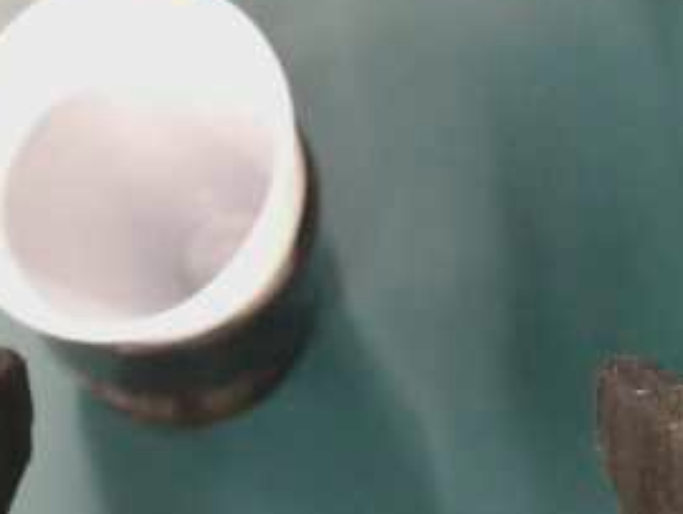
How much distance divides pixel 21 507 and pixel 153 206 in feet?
0.26

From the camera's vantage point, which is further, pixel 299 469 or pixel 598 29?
pixel 598 29

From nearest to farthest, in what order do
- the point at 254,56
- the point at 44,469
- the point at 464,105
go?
1. the point at 254,56
2. the point at 44,469
3. the point at 464,105

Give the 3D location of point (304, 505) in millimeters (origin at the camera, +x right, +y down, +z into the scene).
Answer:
(-9, 61, 386)

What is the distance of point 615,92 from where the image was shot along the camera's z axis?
0.43 metres

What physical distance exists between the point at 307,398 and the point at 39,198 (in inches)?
3.45

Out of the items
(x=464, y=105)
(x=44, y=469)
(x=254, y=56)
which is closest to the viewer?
(x=254, y=56)

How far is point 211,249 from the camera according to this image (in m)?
0.40

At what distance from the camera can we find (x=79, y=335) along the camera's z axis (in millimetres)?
324

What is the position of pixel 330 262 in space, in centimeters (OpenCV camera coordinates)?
(-0.3, 0.1, 41.3)

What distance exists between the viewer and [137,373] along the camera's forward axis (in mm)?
356

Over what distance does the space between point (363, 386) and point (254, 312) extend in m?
0.07

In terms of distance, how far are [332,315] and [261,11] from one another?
9.3 cm

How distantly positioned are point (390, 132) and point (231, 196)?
69mm

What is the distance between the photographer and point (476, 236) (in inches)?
16.35

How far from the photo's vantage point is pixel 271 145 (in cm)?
34.2

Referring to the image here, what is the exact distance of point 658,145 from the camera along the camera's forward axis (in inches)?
16.76

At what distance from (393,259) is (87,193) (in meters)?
0.09

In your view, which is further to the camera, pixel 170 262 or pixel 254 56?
pixel 170 262

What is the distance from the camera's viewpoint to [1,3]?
447mm

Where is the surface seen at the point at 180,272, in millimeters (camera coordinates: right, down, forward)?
(-40, 4, 394)

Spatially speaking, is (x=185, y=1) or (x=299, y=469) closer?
(x=185, y=1)

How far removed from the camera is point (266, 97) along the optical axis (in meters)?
0.33
